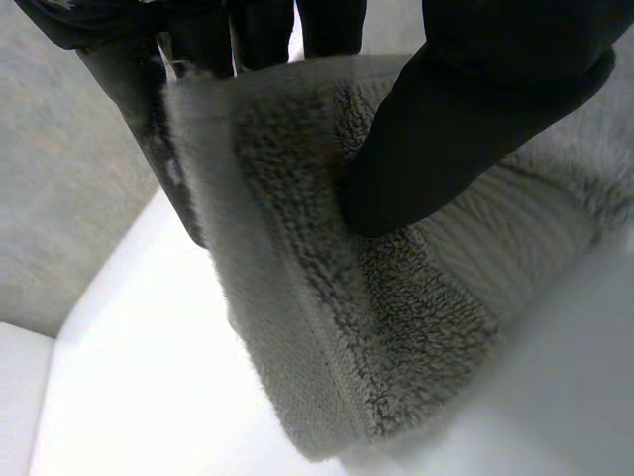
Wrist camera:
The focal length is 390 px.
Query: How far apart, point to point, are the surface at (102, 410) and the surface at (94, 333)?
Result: approximately 14.6 centimeters
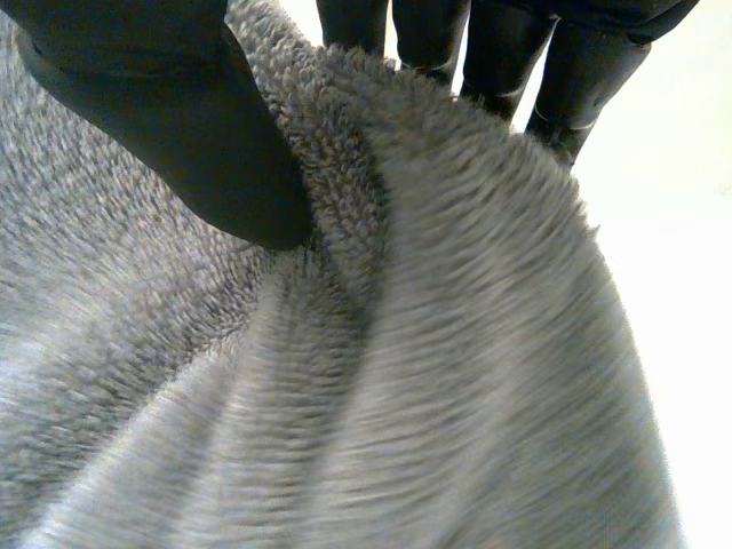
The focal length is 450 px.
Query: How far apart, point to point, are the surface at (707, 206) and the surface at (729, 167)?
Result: approximately 4.8 centimeters
